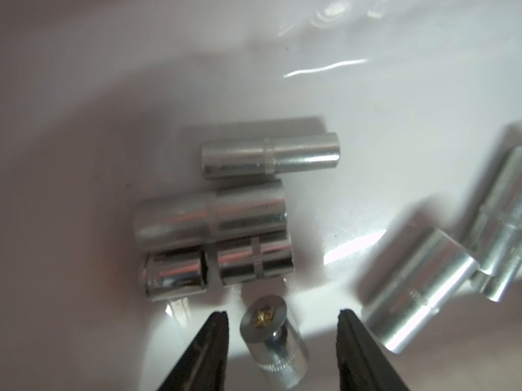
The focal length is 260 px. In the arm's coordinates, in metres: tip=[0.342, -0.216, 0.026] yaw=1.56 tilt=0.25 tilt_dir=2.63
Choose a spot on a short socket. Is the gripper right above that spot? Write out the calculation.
Short socket: pixel (270, 334)
Where the gripper would land: (281, 322)
Gap right in the image ≈ -0.004 m
Gap up in the image ≈ -0.002 m
Image right, in the arm's axes = (cos(yaw), sin(yaw)) = (cos(1.56), sin(1.56)) = (0.011, 1.000)
Image up, in the arm's axes = (-sin(yaw), cos(yaw)) = (-1.000, 0.011)
Move = gap right × image right + gap up × image up = -0.004 × (0.011, 1.000) + (-0.002) × (-1.000, 0.011) = (0.002, -0.004) m
New position = tip + move = (0.342, -0.216) + (0.002, -0.004) = (0.344, -0.220) m
Length of the move = √(0.002² + (-0.004)²) = 0.004 m
Lined up (within 0.02 m)? 0.004 < 0.02, so yes
